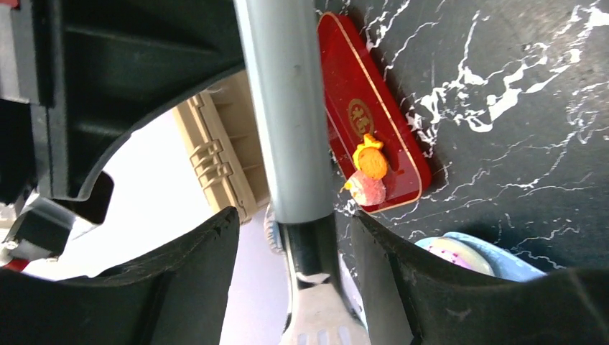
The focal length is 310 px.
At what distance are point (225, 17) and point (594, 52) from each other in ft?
0.65

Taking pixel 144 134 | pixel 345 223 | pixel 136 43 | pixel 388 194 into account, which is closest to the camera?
pixel 136 43

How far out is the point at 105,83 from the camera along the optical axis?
0.11 m

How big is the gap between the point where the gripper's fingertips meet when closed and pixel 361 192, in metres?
0.28

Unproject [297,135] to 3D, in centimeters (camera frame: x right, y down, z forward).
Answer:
(0.0, -1.2, 9.0)

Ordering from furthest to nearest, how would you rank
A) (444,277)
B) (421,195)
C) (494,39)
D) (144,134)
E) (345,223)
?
(144,134) > (345,223) > (421,195) > (494,39) > (444,277)

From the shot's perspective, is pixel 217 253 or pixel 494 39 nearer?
pixel 217 253

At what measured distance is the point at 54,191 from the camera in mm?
119

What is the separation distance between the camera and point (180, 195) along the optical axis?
2.308 feet

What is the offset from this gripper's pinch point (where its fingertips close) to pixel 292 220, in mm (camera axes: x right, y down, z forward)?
(0, -3, -47)

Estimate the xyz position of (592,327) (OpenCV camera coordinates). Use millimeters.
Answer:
(30, 15, 31)

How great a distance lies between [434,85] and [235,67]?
8.64 inches

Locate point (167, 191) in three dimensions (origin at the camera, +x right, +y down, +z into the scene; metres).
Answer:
(-0.296, 0.036, 0.700)

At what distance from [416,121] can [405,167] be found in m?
0.06

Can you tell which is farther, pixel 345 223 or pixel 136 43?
pixel 345 223

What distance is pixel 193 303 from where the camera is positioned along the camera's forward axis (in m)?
0.09

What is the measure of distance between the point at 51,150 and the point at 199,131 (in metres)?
0.39

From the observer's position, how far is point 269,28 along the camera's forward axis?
7.7cm

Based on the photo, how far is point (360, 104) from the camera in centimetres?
39.6

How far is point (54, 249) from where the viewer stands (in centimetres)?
15.8

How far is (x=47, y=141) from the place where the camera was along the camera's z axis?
4.15 inches

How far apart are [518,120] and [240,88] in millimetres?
413

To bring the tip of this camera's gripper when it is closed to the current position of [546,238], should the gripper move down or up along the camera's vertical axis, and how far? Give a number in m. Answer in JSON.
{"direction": "down", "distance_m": 0.031}

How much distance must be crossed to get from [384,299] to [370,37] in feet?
1.02

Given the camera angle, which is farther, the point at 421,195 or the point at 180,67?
the point at 421,195

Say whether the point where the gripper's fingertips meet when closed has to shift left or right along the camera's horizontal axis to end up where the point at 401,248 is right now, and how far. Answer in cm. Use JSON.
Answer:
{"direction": "right", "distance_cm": 3.3}

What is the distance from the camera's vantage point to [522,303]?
1.58 inches
